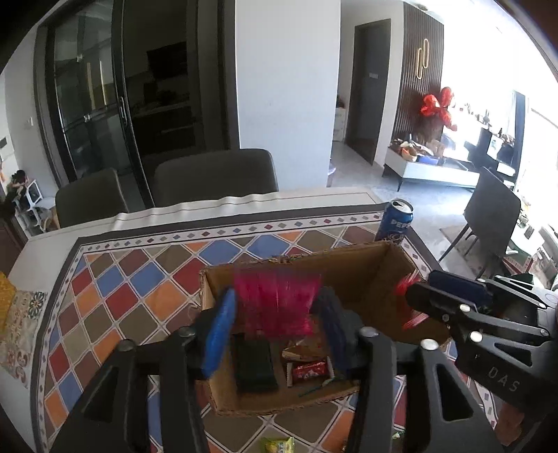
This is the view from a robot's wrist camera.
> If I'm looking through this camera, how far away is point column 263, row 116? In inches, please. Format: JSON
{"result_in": 43.3}
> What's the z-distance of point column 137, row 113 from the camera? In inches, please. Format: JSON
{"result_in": 90.9}
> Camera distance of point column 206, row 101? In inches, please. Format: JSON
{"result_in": 44.9}
